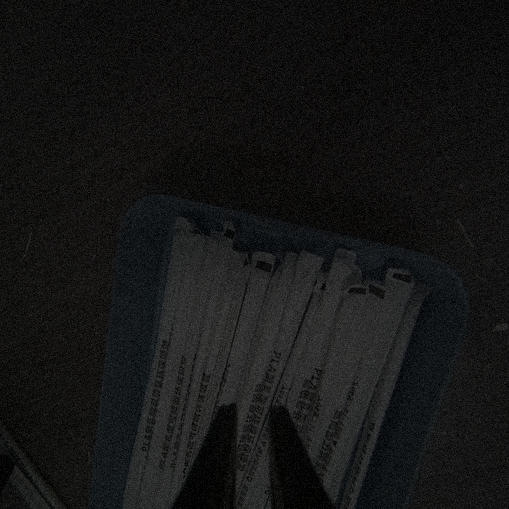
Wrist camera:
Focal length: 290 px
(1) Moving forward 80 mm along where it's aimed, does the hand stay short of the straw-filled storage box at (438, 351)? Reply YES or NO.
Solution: NO
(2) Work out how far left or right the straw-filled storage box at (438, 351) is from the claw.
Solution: right 93 mm
